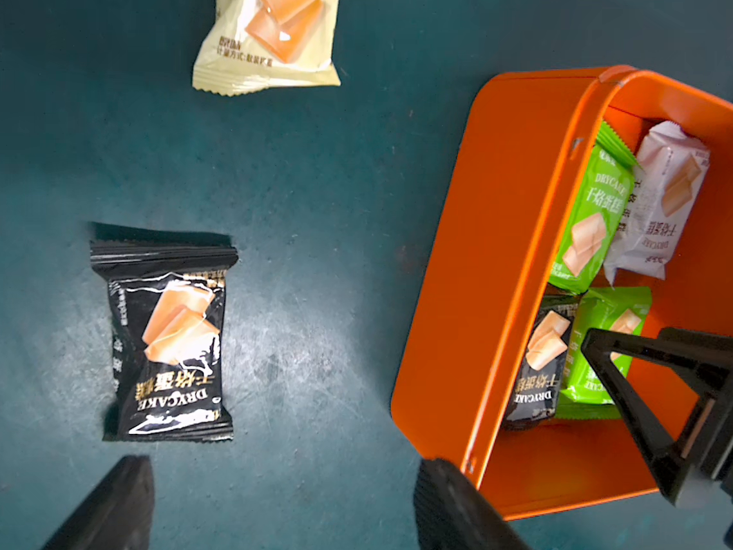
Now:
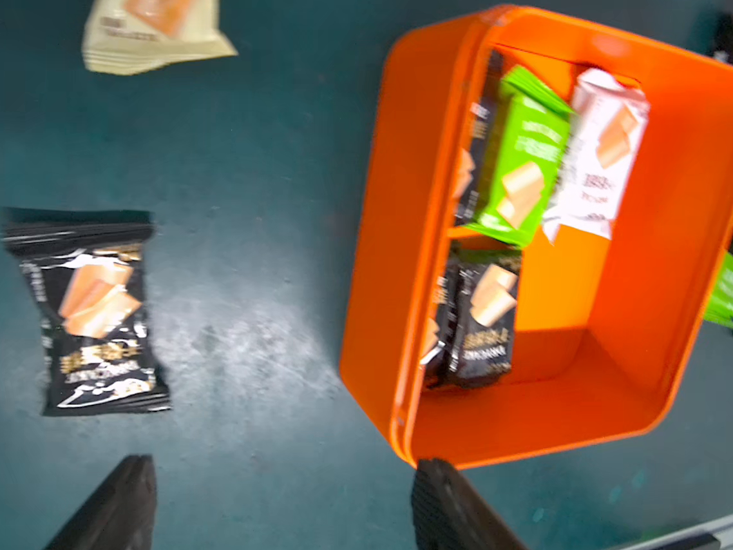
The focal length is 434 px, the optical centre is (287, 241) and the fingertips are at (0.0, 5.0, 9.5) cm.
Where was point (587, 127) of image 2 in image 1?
[654, 177]
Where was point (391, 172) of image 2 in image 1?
[476, 214]
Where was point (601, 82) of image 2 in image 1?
[670, 133]
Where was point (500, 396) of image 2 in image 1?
[539, 438]
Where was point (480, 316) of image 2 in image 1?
[534, 361]
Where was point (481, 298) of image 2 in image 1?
[536, 343]
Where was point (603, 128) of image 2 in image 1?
[670, 177]
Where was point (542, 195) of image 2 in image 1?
[603, 244]
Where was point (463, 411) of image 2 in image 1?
[509, 454]
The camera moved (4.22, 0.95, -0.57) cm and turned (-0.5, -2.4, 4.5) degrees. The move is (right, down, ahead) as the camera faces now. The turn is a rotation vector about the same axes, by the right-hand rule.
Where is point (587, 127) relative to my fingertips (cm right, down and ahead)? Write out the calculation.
Match in image 1: (654, 177)
Lens distortion: small
With the camera's turn undone = (654, 177) rotated by (0.5, 2.4, -4.5) degrees = (680, 140)
Parallax in x = 680 - 587 = 93 px
Pixels from centre = 680 - 287 = 393 px
Depth = (focal length × move right - pixels from centre × move ahead) / parallax = (434 × 4.22 - 393 × (-0.57)) / 93 = (1831.48 - (-224.01)) / 93 = 2055.49 / 93 = 22.1 cm
Right of the camera ≈ 15.4 cm
Down from the camera ≈ -5.4 cm
Offset = (right, down, depth) - fingertips = (15.4, -5.4, 22.1) - (0.0, 5.0, 9.5) = (15.4, -10.4, 12.6) cm
Between the fingers? no
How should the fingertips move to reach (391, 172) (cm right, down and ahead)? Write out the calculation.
Match in image 1: (476, 214)
Lens distortion: small
With the camera's turn undone = (476, 214) rotated by (0.5, 2.4, -4.5) degrees = (495, 194)
Parallax in x = 495 - 391 = 104 px
Pixels from centre = 495 - 287 = 208 px
Depth = (focal length × move right - pixels from centre × move ahead) / parallax = (434 × 4.22 - 208 × (-0.57)) / 104 = (1831.48 - (-118.56)) / 104 = 1950.04 / 104 = 18.8 cm
Right of the camera ≈ 4.5 cm
Down from the camera ≈ -2.8 cm
Offset = (right, down, depth) - fingertips = (4.5, -2.8, 18.8) - (0.0, 5.0, 9.5) = (4.5, -7.8, 9.3) cm
Between the fingers? no
